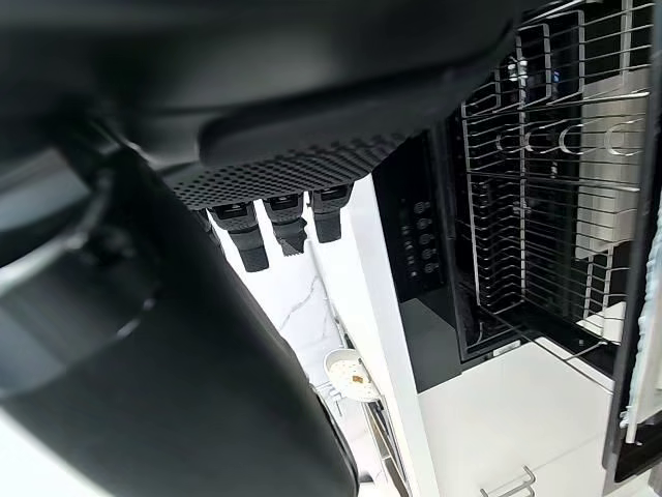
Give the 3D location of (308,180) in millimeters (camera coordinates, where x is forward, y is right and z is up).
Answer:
(83, -6, 21)

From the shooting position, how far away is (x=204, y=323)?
0.051 meters

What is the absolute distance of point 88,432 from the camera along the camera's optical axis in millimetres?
45

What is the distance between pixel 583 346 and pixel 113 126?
65.5 centimetres

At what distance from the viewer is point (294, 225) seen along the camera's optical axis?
147 mm

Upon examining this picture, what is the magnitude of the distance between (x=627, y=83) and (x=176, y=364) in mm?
581

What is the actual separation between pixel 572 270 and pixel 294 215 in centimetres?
55.4

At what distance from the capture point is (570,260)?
0.501m

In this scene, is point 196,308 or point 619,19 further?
point 619,19

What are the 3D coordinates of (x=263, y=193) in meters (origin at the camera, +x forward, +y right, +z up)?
(0.087, -0.019, 0.018)

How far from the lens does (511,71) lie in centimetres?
39.9

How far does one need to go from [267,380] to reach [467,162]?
46.9cm

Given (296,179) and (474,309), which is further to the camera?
(474,309)

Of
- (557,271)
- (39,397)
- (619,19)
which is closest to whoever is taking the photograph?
(39,397)

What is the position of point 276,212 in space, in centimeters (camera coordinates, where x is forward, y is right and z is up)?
(12.7, -2.2, 1.9)

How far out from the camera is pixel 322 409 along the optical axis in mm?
78

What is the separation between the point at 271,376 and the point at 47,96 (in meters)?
0.054

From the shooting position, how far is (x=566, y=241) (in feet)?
1.607

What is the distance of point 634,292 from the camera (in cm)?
28.7

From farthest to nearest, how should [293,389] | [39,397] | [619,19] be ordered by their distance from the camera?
[619,19] → [293,389] → [39,397]

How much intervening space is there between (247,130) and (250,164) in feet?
0.041

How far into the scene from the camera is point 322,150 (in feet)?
0.219

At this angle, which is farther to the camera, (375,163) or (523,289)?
(523,289)
